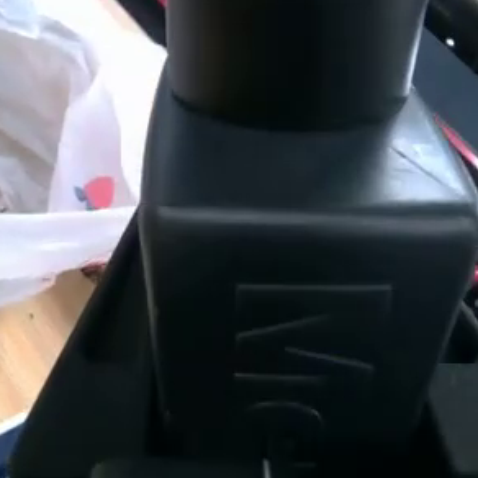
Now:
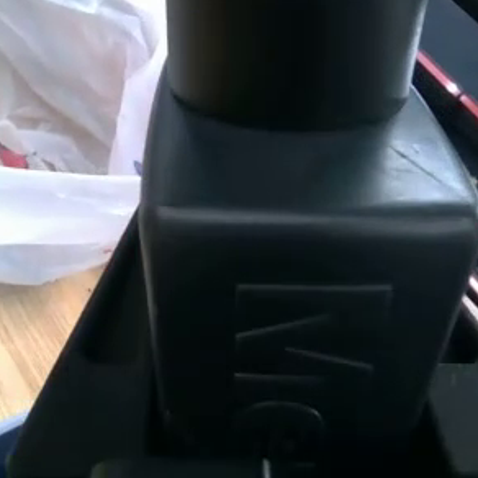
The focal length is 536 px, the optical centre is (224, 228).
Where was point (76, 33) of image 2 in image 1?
[19, 57]
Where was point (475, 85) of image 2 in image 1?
[432, 95]
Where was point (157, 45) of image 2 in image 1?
[98, 70]
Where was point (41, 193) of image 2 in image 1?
out of view
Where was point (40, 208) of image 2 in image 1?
out of view
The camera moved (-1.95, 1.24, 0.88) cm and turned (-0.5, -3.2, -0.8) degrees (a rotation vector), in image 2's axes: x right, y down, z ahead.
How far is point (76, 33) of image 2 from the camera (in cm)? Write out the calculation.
Same point in image 1: (19, 57)
Lens distortion: small
Without the rotation = (19, 57) rotated by (0.5, 3.2, 0.8) degrees = (54, 53)
Shift in x = 54 - 76 = -22 px
Pixels from centre = 54 - 224 = -170 px
Depth = (focal length * move right - pixels from centre * move ahead) / shift = (536 * (-1.95) - (-170) * 0.88) / (-22) = (-1045.2 - (-149.6)) / (-22) = -895.6 / (-22) = 40.7 cm
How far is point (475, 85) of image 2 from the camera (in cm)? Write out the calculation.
Same point in image 1: (432, 95)
Lens distortion: small
Without the rotation = (432, 95) rotated by (0.5, 3.2, 0.8) degrees = (470, 90)
Shift in x = 470 - 475 = -5 px, too small to triangulate
Depth: about 197.5 cm
